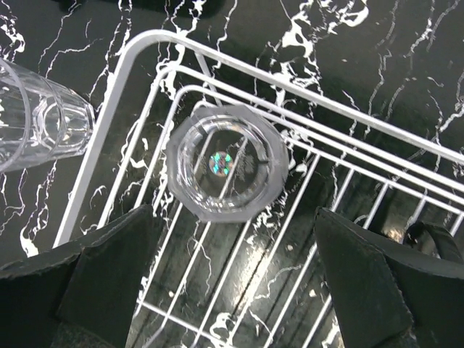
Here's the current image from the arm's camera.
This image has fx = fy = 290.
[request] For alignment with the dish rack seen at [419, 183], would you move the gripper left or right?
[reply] right
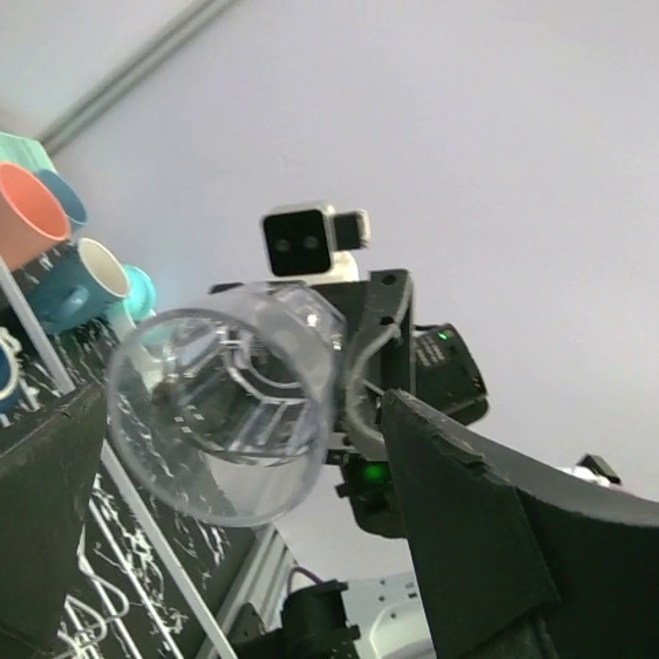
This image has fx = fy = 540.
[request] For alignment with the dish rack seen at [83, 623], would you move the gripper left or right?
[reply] left
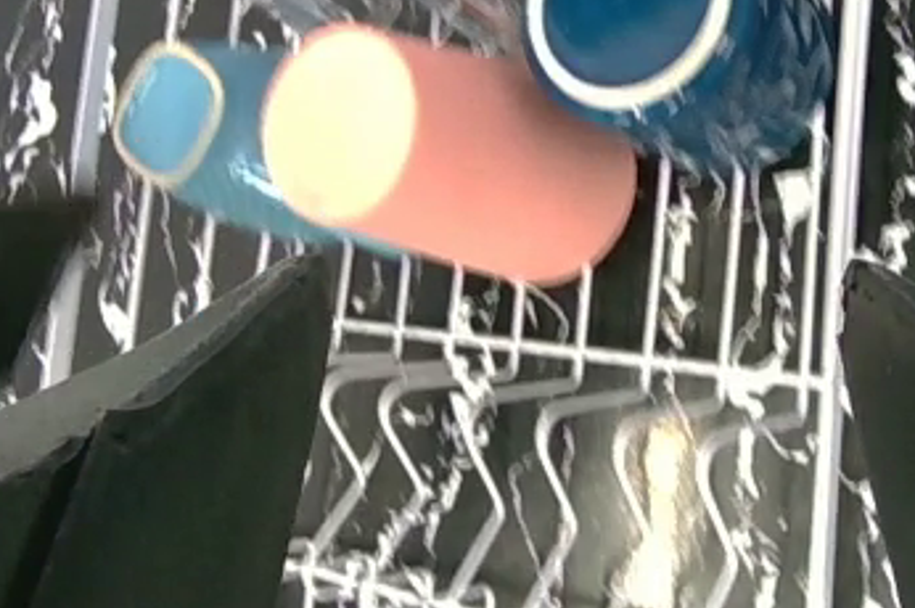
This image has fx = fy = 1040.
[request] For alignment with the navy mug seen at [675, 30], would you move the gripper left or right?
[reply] right
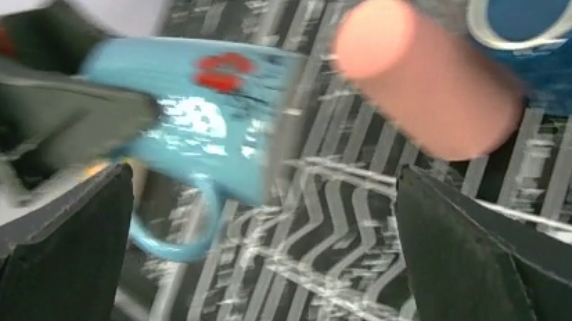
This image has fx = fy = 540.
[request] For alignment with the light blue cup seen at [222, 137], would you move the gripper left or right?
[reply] left
